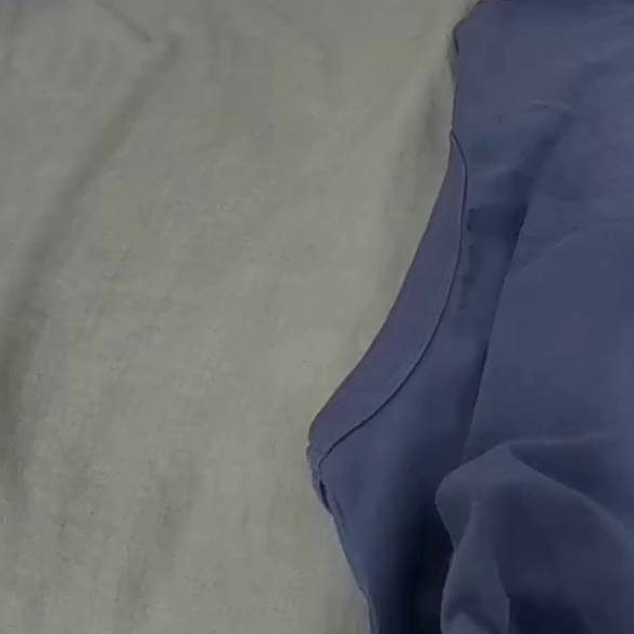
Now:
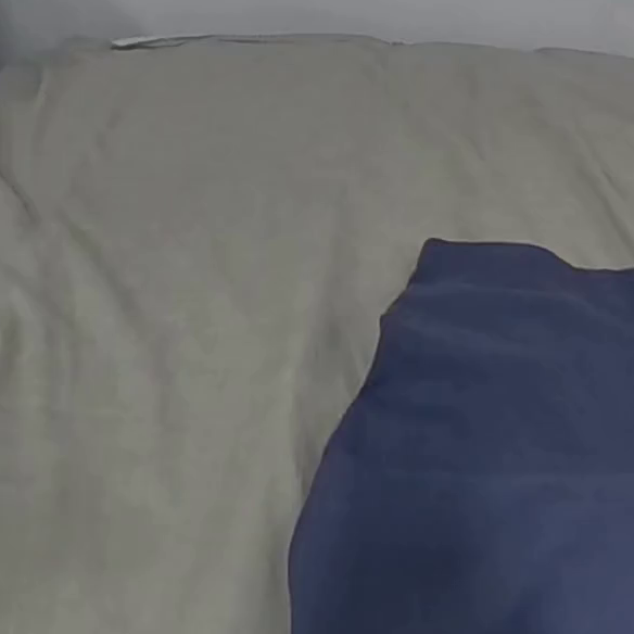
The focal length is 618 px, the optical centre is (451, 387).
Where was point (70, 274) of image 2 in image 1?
[227, 11]
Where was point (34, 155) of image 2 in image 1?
out of view
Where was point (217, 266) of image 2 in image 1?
out of view
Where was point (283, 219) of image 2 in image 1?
out of view
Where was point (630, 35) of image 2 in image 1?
out of view
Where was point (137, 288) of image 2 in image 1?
[294, 12]
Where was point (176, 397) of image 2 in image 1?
[338, 57]
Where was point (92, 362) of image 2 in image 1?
[256, 48]
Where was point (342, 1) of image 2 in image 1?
out of view
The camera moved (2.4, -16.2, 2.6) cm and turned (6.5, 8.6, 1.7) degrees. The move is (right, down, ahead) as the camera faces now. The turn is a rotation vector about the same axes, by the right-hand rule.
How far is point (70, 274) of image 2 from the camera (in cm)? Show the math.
In image 1: (227, 11)
Lens distortion: too large to triangulate
Estimated depth ≈ 37.9 cm
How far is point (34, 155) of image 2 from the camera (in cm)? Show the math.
In image 1: out of view, so can't triangulate
Estimated depth ≈ 51.9 cm
